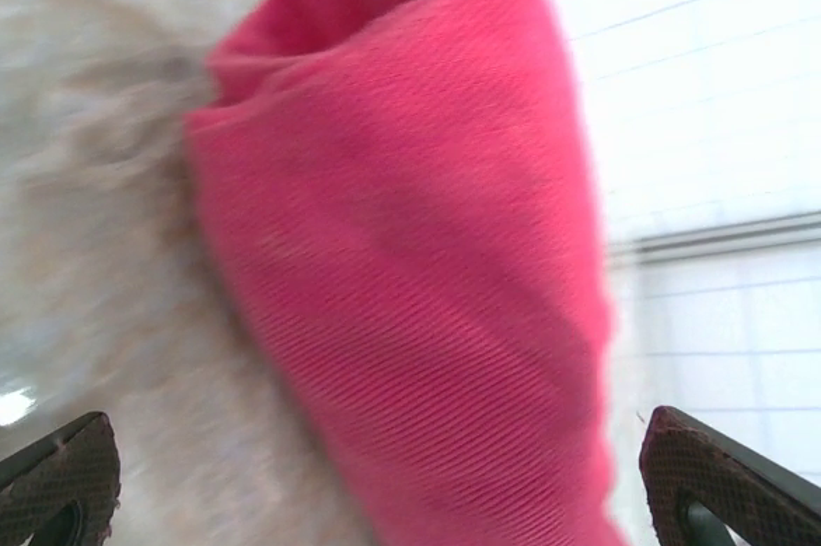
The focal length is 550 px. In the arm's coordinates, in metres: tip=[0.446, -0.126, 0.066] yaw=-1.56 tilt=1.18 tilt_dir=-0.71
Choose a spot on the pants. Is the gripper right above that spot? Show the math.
Pants: at (415, 305)
Where the gripper would land: (167, 438)
Gap right in the picture ≈ 0.007 m
Gap up in the picture ≈ 0.025 m
Picture right, in the arm's axes = (cos(yaw), sin(yaw)) = (cos(-1.56), sin(-1.56)) = (0.011, -1.000)
Picture up, in the arm's axes = (-sin(yaw), cos(yaw)) = (1.000, 0.011)
Move = gap right × picture right + gap up × picture up = 0.007 × (0.011, -1.000) + 0.025 × (1.000, 0.011) = (0.025, -0.007) m
Goal = tip + move = (0.446, -0.126) + (0.025, -0.007) = (0.471, -0.133) m
Distance to move = √(0.025² + (-0.007)²) = 0.026 m
Lined up (within 0.02 m)? 0.026 ≥ 0.02, so no
